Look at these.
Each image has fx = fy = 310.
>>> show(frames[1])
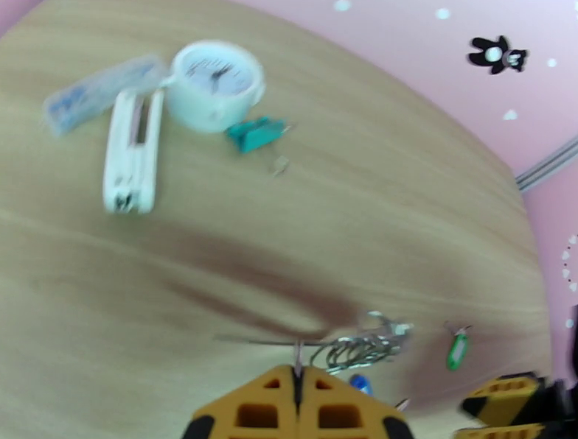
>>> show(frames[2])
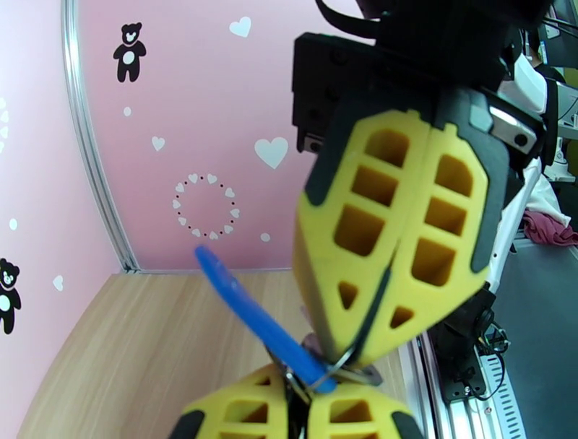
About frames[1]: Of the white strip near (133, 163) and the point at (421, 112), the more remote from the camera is the point at (421, 112).
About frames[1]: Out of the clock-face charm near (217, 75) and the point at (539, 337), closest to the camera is the clock-face charm near (217, 75).
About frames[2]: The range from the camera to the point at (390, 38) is nine centimetres.
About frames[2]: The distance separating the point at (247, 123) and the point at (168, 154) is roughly twenty centimetres.
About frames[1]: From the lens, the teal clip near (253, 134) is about twenty-six centimetres away.
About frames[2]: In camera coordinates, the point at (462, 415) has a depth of thirty centimetres.
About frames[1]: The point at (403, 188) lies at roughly thirty-six centimetres from the camera.
